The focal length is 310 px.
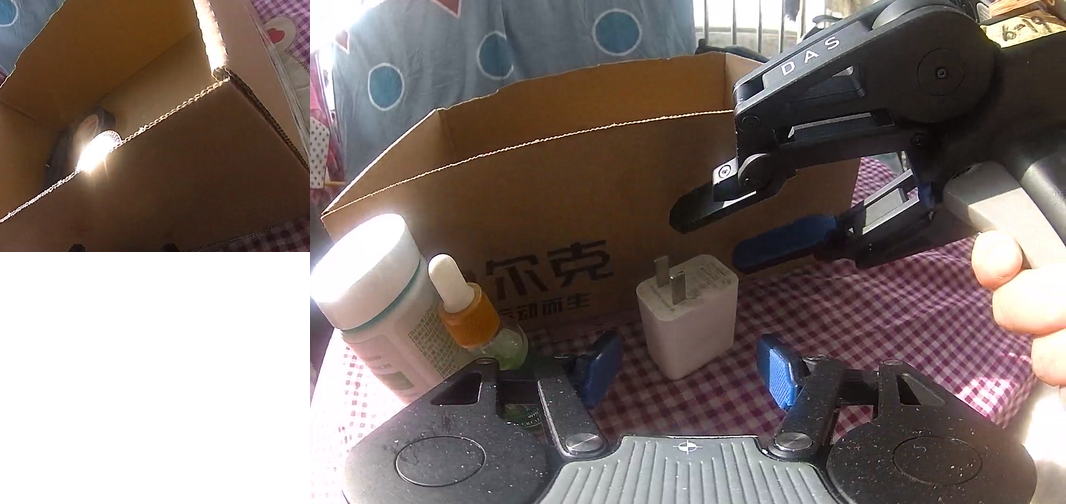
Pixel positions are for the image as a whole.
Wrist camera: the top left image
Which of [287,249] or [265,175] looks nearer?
[265,175]

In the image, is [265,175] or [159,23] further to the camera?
[159,23]

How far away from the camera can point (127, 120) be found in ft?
0.97

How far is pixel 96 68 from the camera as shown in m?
0.32

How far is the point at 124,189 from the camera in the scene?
11.0cm

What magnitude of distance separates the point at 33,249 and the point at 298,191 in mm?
139

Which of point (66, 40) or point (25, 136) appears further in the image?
point (25, 136)

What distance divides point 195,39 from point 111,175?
0.686 feet

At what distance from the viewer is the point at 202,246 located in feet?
0.52

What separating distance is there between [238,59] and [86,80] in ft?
0.90

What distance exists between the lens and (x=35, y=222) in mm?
132

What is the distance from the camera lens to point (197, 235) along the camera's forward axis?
0.15 meters

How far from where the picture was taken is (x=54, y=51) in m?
0.30

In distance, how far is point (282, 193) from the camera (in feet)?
0.38

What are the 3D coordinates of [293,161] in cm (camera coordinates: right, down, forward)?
(4.7, 1.0, 9.8)

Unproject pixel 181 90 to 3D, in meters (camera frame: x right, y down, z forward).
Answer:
(0.022, -0.029, 0.259)
